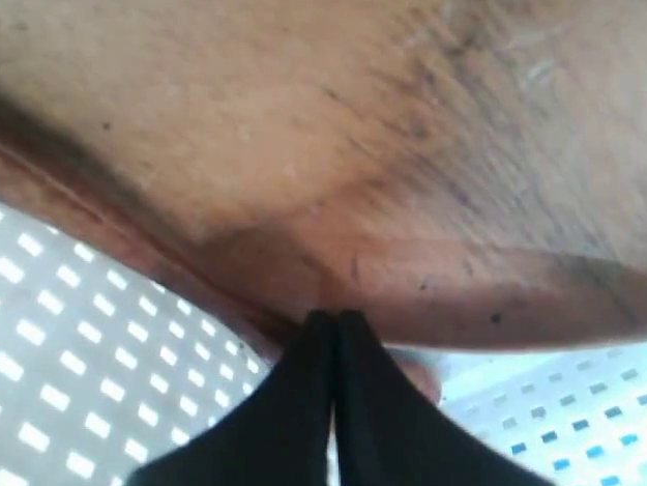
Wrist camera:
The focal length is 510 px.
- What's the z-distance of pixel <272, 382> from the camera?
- That's 8.4 cm.
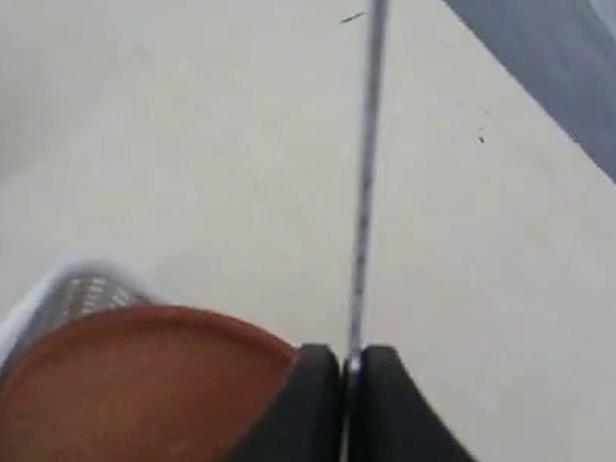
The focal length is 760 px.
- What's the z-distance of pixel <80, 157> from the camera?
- That's 36.2 cm.
